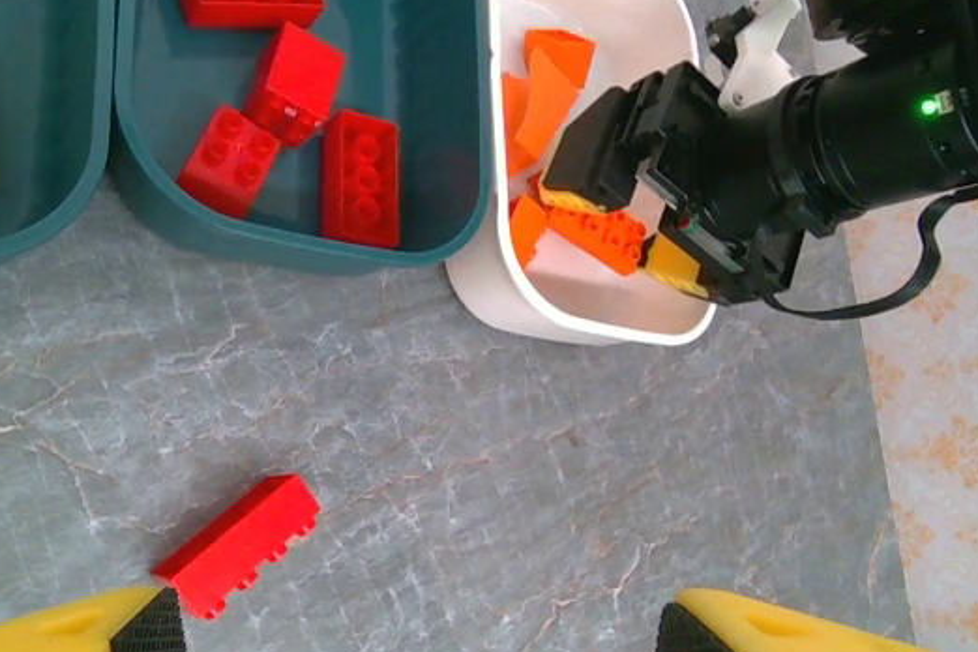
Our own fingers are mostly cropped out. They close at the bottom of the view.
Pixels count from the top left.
Is the dark teal tray seen at <420, 12> still farther away than 6 inches along the line the tool tip is pointing? Write 1 for yes and 0 for no. -> 1
